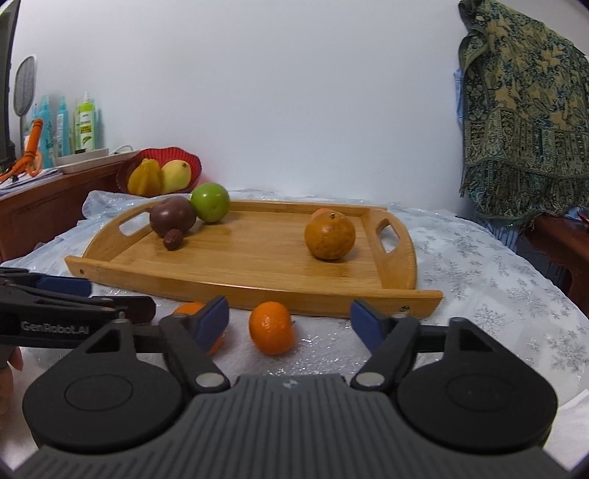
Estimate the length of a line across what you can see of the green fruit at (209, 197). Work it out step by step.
Actual span ≈ 5.9 cm
Edges: (202, 184), (221, 220)
Span in pixels = √((221 - 202)² + (220 - 184)²) = 41 px
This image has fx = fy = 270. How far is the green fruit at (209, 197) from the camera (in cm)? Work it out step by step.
Distance from the camera = focal length × actual span / span in pixels = 270 × 5.9 / 41 = 38.9 cm
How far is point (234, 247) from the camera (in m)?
0.32
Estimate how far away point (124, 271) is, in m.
0.22
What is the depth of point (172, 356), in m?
0.07
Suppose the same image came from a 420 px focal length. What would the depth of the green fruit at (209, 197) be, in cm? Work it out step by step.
Distance from the camera = focal length × actual span / span in pixels = 420 × 5.9 / 41 = 60.4 cm
